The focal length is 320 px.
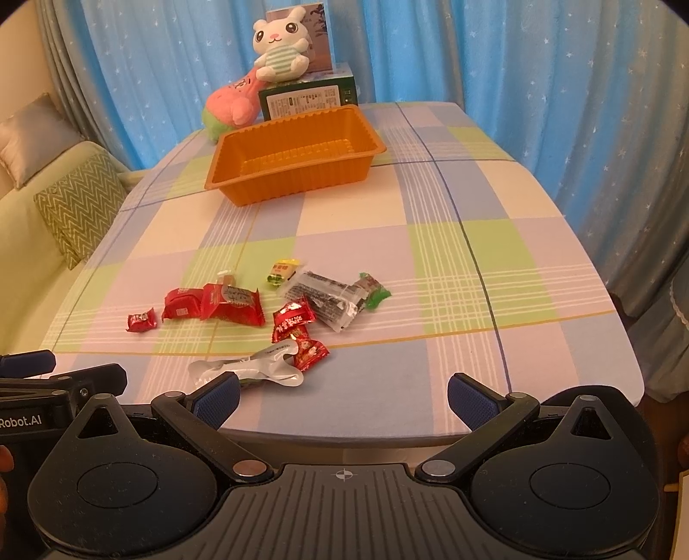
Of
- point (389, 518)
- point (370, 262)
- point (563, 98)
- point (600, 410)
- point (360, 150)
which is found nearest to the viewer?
point (389, 518)

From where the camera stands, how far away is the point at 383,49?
734 millimetres

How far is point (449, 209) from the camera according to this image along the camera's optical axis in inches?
16.63

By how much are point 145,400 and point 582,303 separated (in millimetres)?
488

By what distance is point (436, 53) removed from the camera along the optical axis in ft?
2.240

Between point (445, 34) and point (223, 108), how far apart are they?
60.3 centimetres

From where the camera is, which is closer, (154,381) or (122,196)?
(154,381)

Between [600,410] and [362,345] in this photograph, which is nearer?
[600,410]

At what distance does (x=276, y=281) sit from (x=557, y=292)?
12.65 inches

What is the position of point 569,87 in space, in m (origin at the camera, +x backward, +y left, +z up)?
(-0.606, -0.651, 0.609)

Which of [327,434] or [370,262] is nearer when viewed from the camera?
[327,434]

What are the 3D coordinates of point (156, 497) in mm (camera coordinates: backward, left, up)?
(-42, 34, -36)

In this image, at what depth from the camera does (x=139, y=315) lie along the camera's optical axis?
1.091ft

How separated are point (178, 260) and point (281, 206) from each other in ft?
0.571

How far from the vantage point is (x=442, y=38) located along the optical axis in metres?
0.625

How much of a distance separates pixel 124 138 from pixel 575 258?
1.751 meters

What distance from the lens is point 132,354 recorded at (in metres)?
0.320

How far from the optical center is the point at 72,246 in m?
0.975

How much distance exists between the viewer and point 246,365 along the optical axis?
0.901 ft

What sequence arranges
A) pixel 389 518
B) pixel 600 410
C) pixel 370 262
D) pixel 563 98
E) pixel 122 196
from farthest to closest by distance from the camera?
pixel 122 196
pixel 563 98
pixel 370 262
pixel 600 410
pixel 389 518

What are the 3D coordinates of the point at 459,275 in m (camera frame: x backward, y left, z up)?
(-0.342, -0.128, 0.026)

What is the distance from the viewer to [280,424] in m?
0.258

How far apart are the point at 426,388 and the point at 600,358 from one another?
19.0cm
